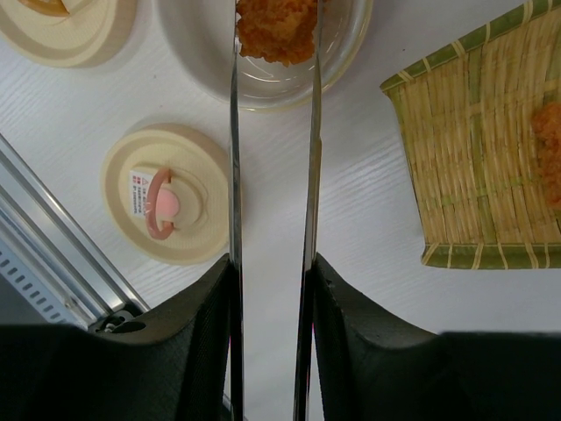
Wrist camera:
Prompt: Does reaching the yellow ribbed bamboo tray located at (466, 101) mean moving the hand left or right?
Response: Right.

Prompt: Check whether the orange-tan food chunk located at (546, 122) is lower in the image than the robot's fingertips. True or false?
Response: False.

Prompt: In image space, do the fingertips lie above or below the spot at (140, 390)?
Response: Above.

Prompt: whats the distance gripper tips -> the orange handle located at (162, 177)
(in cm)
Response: 14.0 centimeters.

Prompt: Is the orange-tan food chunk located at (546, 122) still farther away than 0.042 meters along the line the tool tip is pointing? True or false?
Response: True.

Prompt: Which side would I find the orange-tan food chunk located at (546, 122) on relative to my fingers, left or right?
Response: Right.

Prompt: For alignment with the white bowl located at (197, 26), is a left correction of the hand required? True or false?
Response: True.

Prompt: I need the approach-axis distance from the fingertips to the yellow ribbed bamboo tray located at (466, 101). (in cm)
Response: 9.5 centimeters.

